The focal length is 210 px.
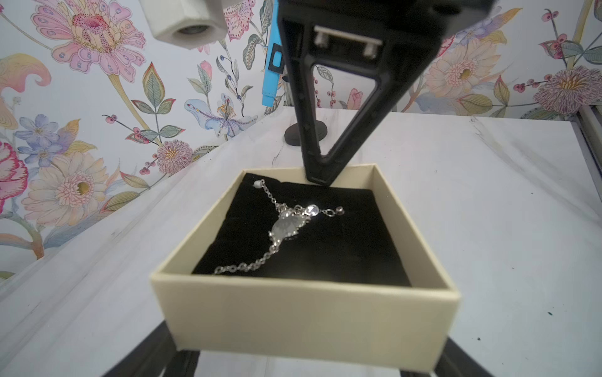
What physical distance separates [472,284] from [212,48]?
68.0 cm

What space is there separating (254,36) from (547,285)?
77.9 centimetres

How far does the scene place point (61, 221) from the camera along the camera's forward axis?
0.40 m

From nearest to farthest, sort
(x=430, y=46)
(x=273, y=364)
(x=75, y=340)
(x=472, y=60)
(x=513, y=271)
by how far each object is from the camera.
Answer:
(x=430, y=46) < (x=273, y=364) < (x=513, y=271) < (x=75, y=340) < (x=472, y=60)

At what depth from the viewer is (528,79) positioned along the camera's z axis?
43.8 cm

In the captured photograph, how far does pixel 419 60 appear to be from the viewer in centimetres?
7.5

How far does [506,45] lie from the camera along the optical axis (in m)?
0.43

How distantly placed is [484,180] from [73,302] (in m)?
0.60

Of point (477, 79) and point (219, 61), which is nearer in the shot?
point (477, 79)

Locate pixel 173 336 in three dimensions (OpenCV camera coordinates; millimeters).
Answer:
(-40, 46, 68)

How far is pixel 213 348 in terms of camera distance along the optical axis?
63 mm

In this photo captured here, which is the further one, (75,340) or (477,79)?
(477,79)

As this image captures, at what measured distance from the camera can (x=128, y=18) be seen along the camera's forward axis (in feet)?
1.36

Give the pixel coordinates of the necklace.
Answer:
(287, 225)

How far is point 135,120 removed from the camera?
1.498 ft

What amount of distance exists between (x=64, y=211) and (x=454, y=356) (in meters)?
0.59

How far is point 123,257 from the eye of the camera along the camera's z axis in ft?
1.10

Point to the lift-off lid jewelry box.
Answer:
[303,314]

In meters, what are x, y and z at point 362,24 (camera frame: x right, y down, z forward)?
(0.022, -0.051, 0.072)
